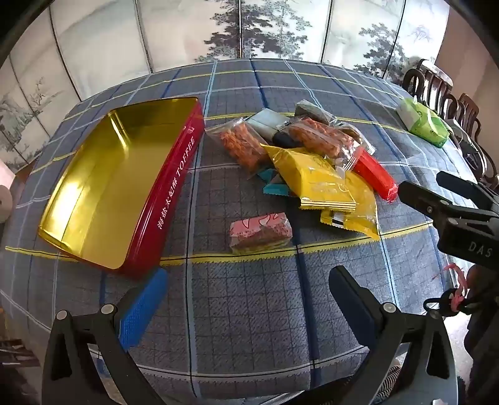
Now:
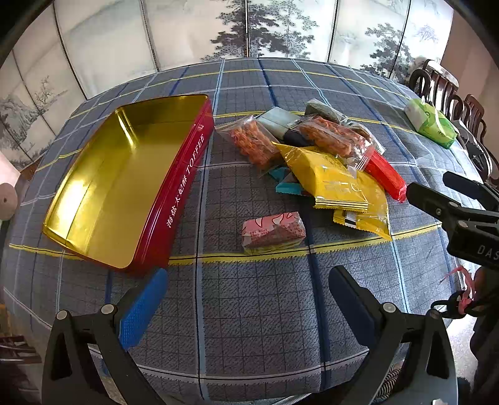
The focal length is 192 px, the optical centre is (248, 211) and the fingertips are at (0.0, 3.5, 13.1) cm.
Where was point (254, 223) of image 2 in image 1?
[241, 224]
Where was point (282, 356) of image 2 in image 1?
[270, 354]
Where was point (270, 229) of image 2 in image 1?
[257, 230]
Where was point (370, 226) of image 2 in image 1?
[358, 225]
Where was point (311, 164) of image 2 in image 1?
[298, 165]
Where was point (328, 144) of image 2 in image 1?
[316, 145]
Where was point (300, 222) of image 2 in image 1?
[286, 223]
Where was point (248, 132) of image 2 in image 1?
[237, 134]
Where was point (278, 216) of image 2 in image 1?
[265, 217]
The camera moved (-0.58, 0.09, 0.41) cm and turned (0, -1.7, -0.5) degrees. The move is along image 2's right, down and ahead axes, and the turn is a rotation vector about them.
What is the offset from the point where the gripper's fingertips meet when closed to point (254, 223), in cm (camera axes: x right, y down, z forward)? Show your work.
In image 1: (241, 224)
Lens distortion: small
With the camera's turn undone = (241, 224) rotated by (0, 1.7, 0.5) degrees = (247, 224)
Parallax in x = 247 − 254 = -7 px, too small to triangulate
Depth ≈ 15.1 cm
Right of the camera = (x − centre x) × depth / focal length = (254 − 248) × 15.1 / 192 = 0.5 cm
Down from the camera = (y − centre y) × depth / focal length = (223 − 211) × 15.1 / 192 = 0.9 cm
From the fingertips = (right, down, depth) − fingertips = (0.5, 0.9, 15.1) − (0.0, 3.5, 13.1) = (0.5, -2.6, 2.0) cm
Between the fingers? no
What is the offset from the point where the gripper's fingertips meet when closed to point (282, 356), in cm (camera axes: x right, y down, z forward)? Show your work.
In image 1: (270, 354)
Lens distortion: too large to triangulate
Depth ≈ 12.0 cm
Right of the camera ≈ 2.7 cm
Down from the camera ≈ 11.5 cm
From the fingertips = (right, down, depth) − fingertips = (2.7, 11.5, 12.0) − (0.0, 3.5, 13.1) = (2.7, 8.0, -1.1) cm
Between the fingers? no
